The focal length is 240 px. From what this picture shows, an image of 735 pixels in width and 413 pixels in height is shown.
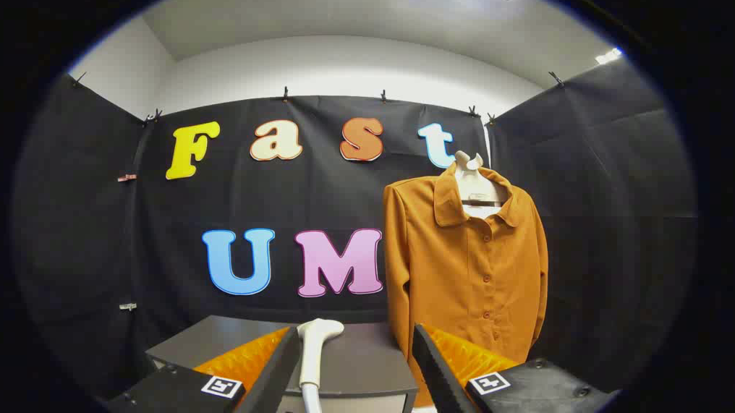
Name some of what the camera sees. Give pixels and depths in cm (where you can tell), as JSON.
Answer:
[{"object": "pale hanger", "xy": [470, 168]}, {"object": "grey cabinet", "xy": [365, 367], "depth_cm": 33.9}, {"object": "orange button-up shirt", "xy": [466, 272], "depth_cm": 45.2}]

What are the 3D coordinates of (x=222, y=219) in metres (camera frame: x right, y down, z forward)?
(-0.621, 0.049, 0.880)

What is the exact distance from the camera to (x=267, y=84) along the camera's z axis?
1092 millimetres

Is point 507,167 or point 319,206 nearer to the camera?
point 319,206

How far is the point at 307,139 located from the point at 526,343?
3.917ft

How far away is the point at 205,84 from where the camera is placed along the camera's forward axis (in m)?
1.023

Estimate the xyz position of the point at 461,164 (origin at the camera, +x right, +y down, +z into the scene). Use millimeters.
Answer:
(227, -120, 533)

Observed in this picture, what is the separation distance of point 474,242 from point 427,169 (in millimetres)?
736

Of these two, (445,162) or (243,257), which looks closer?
(243,257)

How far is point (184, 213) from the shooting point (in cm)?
84.1

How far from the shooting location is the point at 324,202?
994 millimetres

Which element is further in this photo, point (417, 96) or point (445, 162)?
point (417, 96)

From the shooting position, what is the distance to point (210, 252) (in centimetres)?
83.9

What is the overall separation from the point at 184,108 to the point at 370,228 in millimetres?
1338

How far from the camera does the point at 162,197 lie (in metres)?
0.820

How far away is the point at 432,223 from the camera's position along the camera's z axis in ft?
1.564

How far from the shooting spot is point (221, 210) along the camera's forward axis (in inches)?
34.93

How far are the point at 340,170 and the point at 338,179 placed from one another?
0.173 ft
